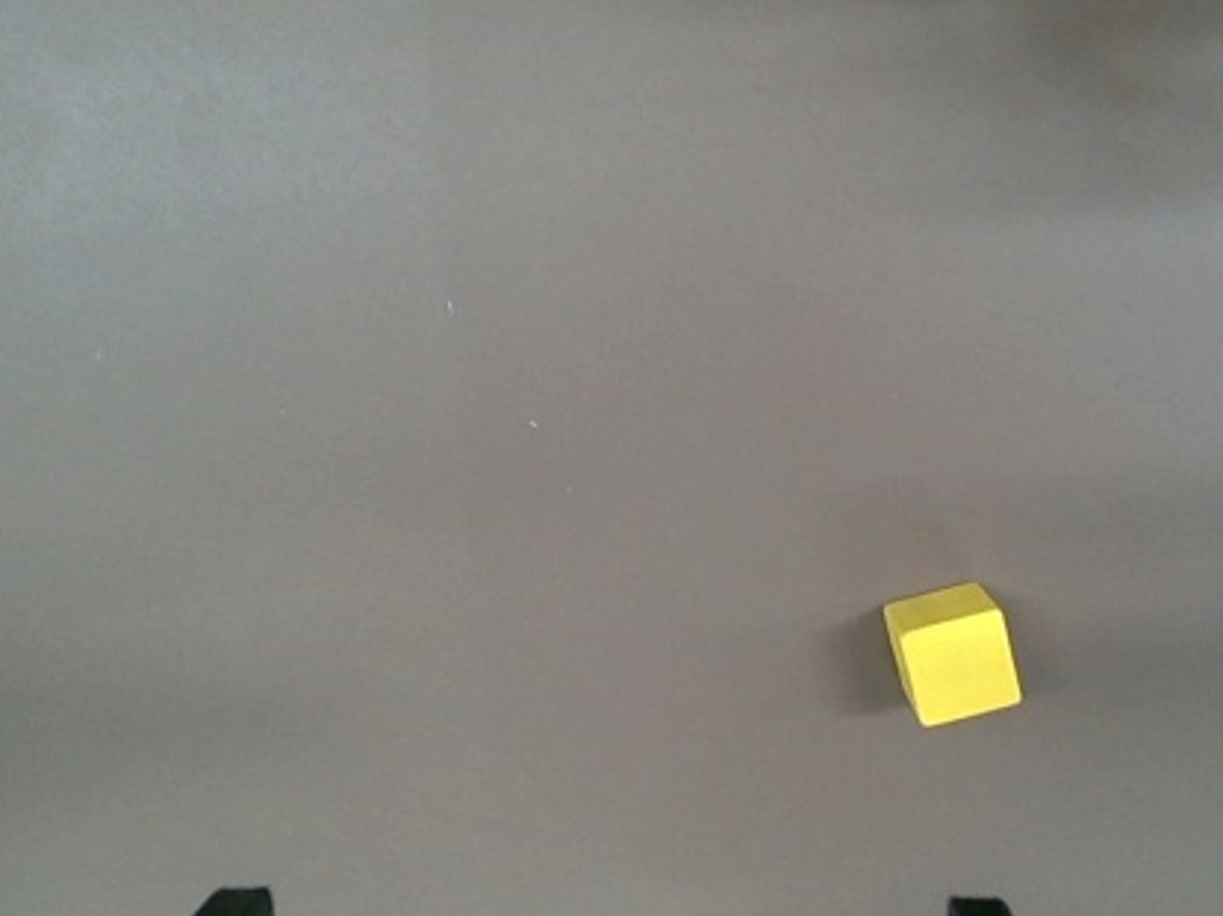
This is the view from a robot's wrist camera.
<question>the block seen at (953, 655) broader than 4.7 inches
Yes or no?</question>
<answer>no</answer>
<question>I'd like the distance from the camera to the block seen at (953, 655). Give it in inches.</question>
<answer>20.7 inches, roughly.</answer>
